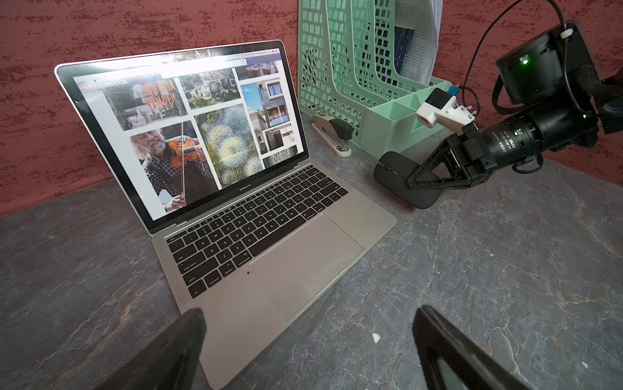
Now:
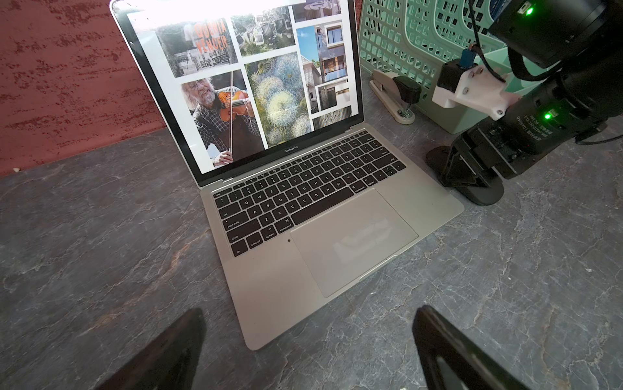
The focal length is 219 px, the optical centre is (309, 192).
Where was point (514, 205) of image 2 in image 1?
[434, 212]
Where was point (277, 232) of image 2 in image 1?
[236, 266]
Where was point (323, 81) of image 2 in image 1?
[269, 126]
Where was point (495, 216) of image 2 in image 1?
[422, 224]
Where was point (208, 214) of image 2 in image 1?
[161, 261]
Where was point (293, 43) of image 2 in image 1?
[238, 96]
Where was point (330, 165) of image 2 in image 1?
[282, 198]
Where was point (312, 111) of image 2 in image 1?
[262, 152]
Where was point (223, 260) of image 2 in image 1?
[180, 305]
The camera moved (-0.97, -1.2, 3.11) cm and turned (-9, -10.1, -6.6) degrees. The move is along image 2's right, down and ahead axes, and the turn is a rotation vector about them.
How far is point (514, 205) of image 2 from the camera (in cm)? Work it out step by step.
Match in image 1: (434, 212)
Lens distortion: small
With the camera's turn undone = (434, 212) rotated by (9, 10.1, 6.6) degrees = (489, 196)
Parallax in x = 489 − 514 = -25 px
Pixels from centre = 489 − 309 = 180 px
Depth = (focal length × move right − pixels from centre × move ahead) ÷ parallax = (219 × (-0.97) − 180 × 3.11) ÷ (-25) = (-212.43 − 559.8) ÷ (-25) = -772.23 ÷ (-25) = 30.9 cm
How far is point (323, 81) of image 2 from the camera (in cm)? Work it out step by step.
Match in image 1: (269, 126)
Lens distortion: small, but non-square pixels can throw off triangulation
Depth ≈ 35.0 cm
